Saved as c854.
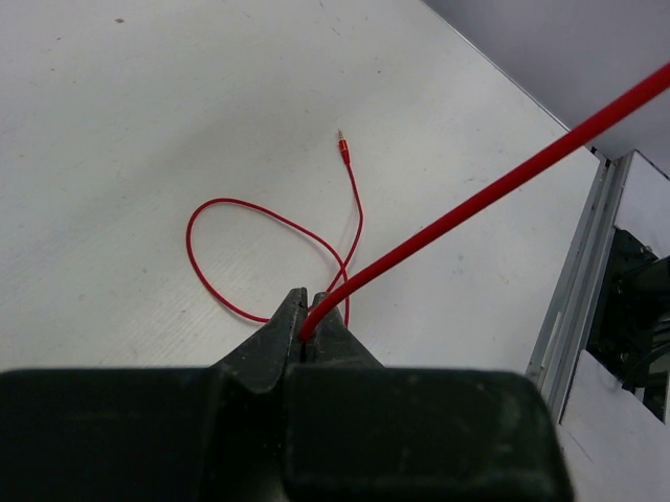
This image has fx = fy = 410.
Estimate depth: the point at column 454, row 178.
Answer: 17.5 inches
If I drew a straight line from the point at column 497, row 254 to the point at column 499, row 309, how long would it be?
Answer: 2.4 inches
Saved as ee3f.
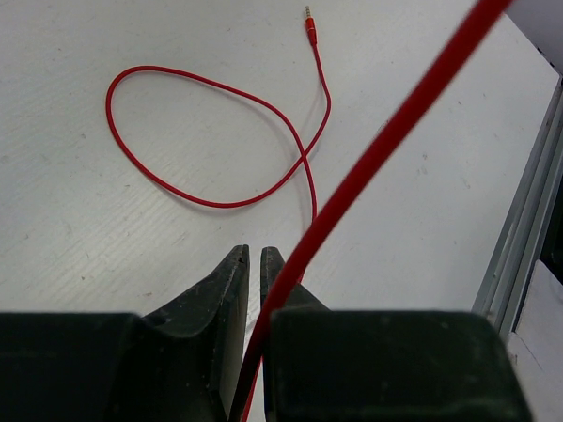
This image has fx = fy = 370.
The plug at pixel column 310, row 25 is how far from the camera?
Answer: 12.6 inches
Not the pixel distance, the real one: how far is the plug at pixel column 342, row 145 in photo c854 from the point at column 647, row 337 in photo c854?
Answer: 15.2 inches
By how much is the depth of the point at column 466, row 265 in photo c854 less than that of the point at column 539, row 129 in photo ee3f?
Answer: 2.6 inches
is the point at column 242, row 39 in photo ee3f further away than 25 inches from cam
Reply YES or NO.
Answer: NO
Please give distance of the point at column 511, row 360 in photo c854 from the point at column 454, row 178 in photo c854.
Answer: 7.7 inches
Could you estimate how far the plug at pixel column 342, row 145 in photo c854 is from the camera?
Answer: 15.5 inches
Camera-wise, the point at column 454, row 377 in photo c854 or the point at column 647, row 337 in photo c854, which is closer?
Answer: the point at column 454, row 377 in photo c854
